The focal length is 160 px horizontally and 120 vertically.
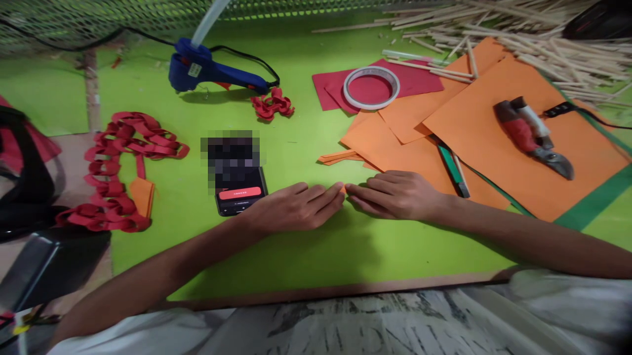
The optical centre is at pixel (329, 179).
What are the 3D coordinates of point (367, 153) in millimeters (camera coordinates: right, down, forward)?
(62, -55, 253)

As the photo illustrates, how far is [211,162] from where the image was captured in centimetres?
24.9

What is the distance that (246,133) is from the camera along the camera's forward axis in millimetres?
247

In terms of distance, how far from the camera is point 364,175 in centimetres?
25.8

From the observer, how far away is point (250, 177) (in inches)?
9.66

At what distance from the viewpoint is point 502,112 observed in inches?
9.94

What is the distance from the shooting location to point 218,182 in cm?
24.8

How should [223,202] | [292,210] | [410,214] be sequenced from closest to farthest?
[292,210] → [410,214] → [223,202]

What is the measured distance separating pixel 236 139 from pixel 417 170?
0.981 ft

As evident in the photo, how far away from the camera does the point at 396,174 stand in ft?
0.729

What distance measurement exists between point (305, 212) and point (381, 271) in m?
0.197

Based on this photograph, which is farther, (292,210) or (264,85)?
(264,85)

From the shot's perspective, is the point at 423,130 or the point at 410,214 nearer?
the point at 410,214

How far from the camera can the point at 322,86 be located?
0.862 ft

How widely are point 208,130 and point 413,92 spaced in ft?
1.139

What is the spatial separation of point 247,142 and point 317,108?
0.138 metres

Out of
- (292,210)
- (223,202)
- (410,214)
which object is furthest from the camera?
(223,202)

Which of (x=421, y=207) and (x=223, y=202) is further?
(x=223, y=202)

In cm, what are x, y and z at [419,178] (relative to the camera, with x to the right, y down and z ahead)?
(12.0, -0.2, 20.7)

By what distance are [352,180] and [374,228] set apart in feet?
0.352

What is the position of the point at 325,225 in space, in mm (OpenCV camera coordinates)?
(-5, 98, 249)

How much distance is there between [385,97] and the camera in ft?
0.864

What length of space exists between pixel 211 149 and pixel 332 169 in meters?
0.197
